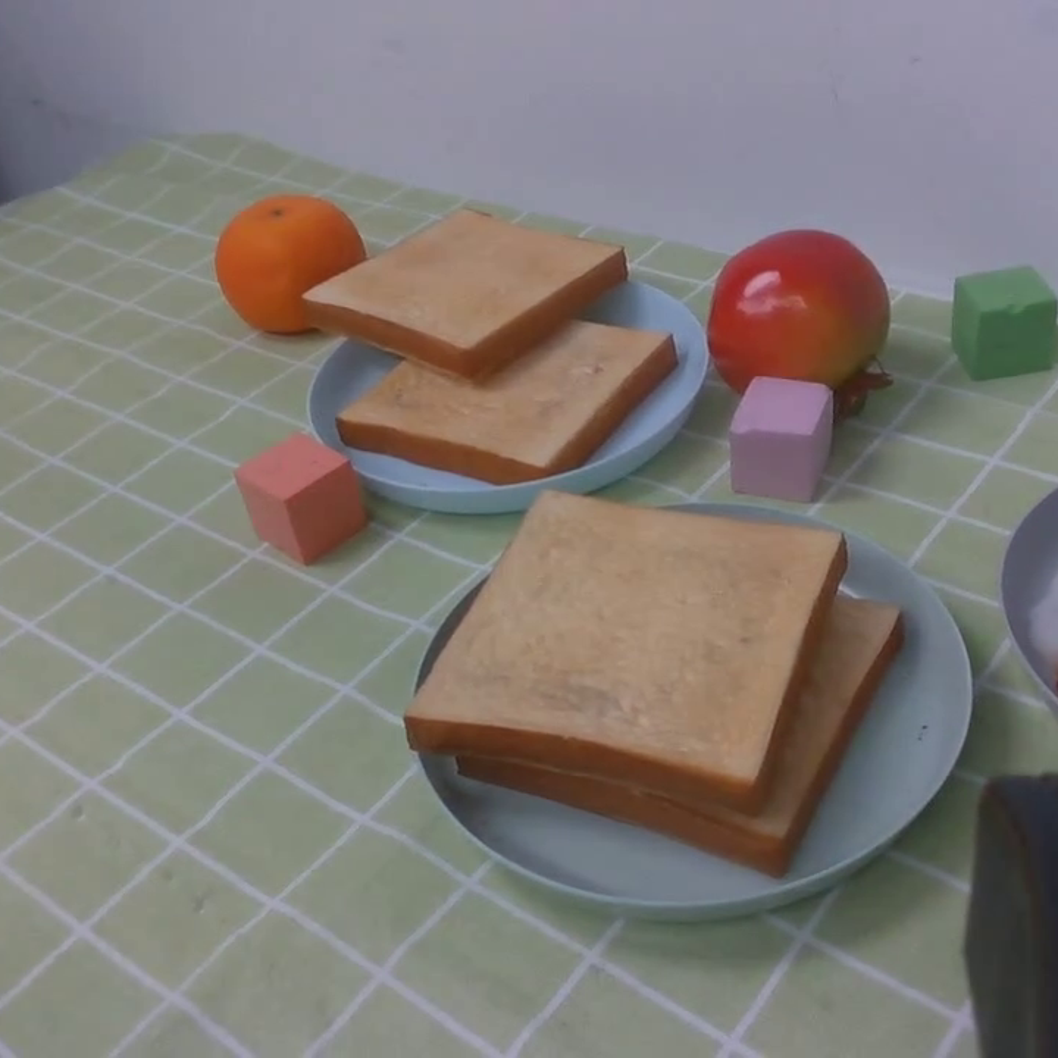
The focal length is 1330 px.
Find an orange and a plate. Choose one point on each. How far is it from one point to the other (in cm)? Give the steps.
Orange: pixel (288, 244), depth ≈ 67.4 cm
Plate: pixel (588, 857), depth ≈ 41.6 cm
Difference in the image plane ≈ 29.2 cm
Depth difference = 67.4 - 41.6 = 25.8 cm
Total distance = √(difference in the image plane² + depth difference²) = √(29.2² + 25.8²) = 39.0 cm
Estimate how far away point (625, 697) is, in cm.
41.3
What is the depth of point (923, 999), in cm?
36.8
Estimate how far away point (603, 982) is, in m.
0.384
